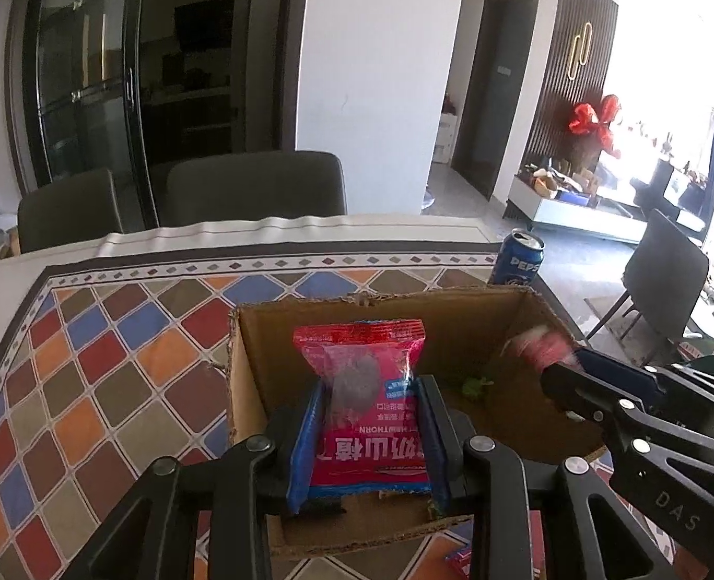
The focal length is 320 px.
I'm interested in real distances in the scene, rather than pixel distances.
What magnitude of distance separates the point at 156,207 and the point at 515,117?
2.594m

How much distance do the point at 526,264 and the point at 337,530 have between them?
38.2 cm

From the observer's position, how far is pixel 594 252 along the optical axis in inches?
87.18

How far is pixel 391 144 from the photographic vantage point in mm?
1262

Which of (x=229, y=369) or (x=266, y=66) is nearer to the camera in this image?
(x=229, y=369)

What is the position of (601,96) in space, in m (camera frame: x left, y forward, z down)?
(-1.963, 1.685, -1.623)

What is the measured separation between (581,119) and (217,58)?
321.9 centimetres

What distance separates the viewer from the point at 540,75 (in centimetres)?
169.3

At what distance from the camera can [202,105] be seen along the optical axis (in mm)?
2440

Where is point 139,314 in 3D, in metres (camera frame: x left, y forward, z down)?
(0.303, 0.372, 0.031)

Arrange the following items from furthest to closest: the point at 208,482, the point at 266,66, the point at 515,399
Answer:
the point at 266,66, the point at 515,399, the point at 208,482

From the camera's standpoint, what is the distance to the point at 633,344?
140.2cm

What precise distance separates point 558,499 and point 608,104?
9.786 feet

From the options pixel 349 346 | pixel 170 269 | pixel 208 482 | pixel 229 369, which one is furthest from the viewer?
pixel 170 269

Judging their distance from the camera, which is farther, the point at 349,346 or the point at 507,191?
the point at 507,191

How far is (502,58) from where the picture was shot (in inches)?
88.64

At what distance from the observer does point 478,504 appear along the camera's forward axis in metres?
0.059

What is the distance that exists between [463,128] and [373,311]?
11.519ft

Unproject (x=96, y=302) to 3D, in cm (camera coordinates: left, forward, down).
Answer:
(40.8, 38.0, 1.4)

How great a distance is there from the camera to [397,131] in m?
1.225

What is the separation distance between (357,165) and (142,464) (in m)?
1.300

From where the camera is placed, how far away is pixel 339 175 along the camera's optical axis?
614 mm

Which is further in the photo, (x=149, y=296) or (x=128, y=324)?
(x=149, y=296)
